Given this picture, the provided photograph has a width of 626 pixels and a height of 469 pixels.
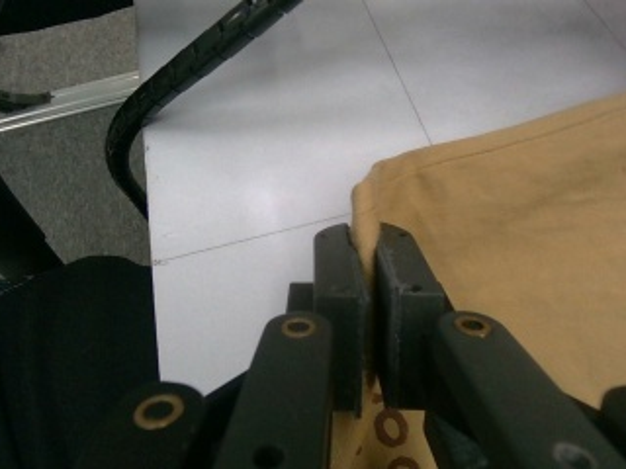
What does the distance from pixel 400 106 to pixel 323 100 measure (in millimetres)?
31

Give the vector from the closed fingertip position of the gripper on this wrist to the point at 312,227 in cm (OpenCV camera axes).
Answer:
(-1.1, -0.9, 3.5)

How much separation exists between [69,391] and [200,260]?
0.133 metres

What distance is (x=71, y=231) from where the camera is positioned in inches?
34.61

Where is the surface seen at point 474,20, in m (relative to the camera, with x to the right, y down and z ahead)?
(0.072, -0.095, 0.186)

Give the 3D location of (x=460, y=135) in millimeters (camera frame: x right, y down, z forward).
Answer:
(56, -37, 160)

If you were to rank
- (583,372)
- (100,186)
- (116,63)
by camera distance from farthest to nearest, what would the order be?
1. (116,63)
2. (100,186)
3. (583,372)

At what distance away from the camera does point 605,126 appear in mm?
152

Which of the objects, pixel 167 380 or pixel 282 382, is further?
pixel 167 380

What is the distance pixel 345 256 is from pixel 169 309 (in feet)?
0.239

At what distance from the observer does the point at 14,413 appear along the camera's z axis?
0.206m

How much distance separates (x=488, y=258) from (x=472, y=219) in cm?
1.5

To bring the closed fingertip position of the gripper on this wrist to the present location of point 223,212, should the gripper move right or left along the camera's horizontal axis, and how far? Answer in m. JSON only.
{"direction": "left", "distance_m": 0.042}

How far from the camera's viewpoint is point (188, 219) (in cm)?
15.2

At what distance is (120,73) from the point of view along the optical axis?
1.035m

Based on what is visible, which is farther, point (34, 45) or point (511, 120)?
point (34, 45)

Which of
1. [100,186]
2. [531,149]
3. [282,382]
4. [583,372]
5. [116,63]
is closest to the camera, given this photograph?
[282,382]

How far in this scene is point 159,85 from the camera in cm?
15.9

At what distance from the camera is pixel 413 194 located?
0.455 ft

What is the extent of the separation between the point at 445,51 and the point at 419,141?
49mm

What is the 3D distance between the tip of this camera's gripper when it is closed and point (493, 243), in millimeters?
46

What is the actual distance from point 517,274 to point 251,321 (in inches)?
3.17

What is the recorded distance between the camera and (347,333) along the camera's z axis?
0.255ft

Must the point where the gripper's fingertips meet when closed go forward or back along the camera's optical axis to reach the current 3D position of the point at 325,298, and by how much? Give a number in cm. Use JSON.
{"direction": "back", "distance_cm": 3.4}

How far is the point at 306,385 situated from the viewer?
57 millimetres

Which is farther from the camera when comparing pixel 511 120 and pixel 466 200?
pixel 511 120

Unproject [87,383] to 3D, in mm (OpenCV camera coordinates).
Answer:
(-117, 78, 222)
